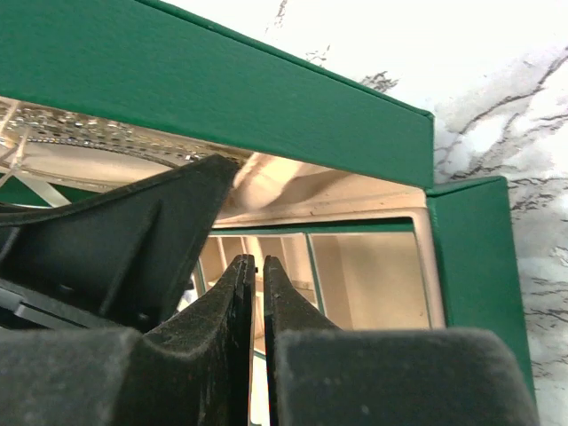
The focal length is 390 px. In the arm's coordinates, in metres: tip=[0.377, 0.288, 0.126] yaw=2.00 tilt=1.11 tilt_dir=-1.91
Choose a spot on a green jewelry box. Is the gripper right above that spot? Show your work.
Green jewelry box: pixel (125, 61)
Spot straight below the gripper: (368, 239)
Gap right in the image ≈ 0.020 m (measured in the arm's xy plane; from this camera angle, the point appears left of the landing spot)
Gap up in the image ≈ 0.067 m
Image right, in the arm's axes = (cos(yaw), sin(yaw)) = (cos(2.00), sin(2.00)) = (-0.416, 0.909)
Image up, in the arm's axes = (-sin(yaw), cos(yaw)) = (-0.909, -0.416)
Move = gap right × image right + gap up × image up = 0.020 × (-0.416, 0.909) + 0.067 × (-0.909, -0.416) = (-0.069, -0.010) m
New position = tip + move = (0.377, 0.288) + (-0.069, -0.010) = (0.308, 0.278) m
Length of the move = √((-0.069)² + (-0.010)²) = 0.070 m
Lined up (within 0.02 m)? 0.070 ≥ 0.02, so no
